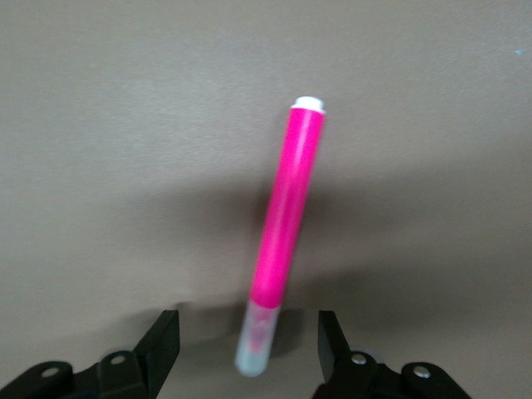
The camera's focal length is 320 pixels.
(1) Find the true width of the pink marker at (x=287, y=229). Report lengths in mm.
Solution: 15 mm
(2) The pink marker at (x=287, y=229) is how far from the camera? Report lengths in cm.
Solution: 13.8 cm
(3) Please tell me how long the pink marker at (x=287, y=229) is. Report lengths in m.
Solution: 0.130 m
